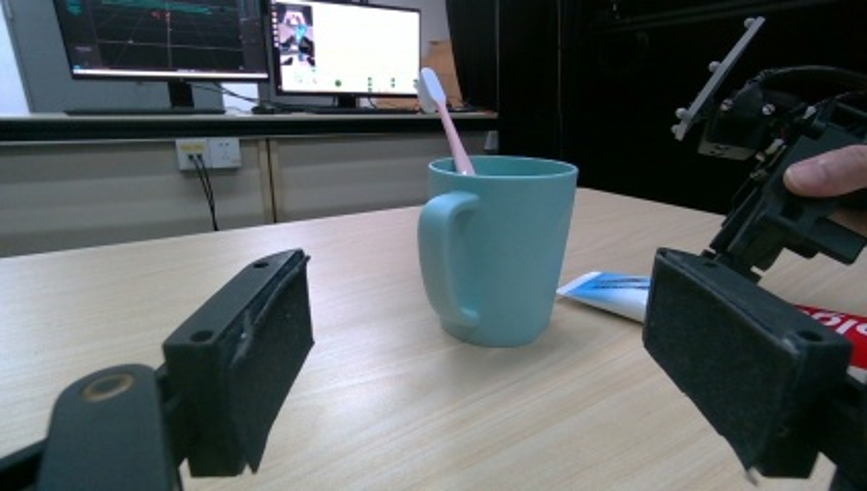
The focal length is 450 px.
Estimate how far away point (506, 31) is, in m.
1.427
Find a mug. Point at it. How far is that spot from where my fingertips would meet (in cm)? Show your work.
Where the fingertips would meet: pixel (471, 275), depth ≈ 11.4 cm
Mug: pixel (502, 246), depth ≈ 23.2 cm
Forward = object depth - fingertip depth = 23.2 - 11.4 = 11.8 cm
Right of the fingertips ≈ 2.6 cm
Down from the fingertips ≈ -0.7 cm
Distance = √(forward² + right² + down²) = √(11.8² + 2.6² + (-0.7)²) = 12.1 cm
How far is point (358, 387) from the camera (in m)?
0.221
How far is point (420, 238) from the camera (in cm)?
21.4
